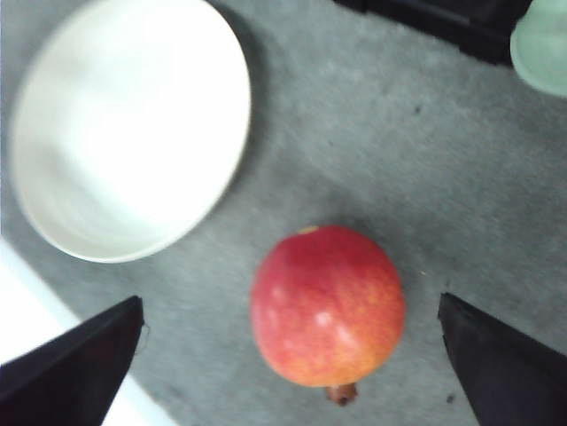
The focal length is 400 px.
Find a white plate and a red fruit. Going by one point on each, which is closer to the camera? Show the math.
White plate: at (130, 120), depth ~ 30.9 cm
Red fruit: at (328, 308), depth ~ 17.4 cm
Compare the depths: 17.4 < 30.9
Closer to the camera: red fruit
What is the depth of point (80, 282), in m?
0.31
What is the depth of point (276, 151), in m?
0.27
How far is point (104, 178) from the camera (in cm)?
30.7
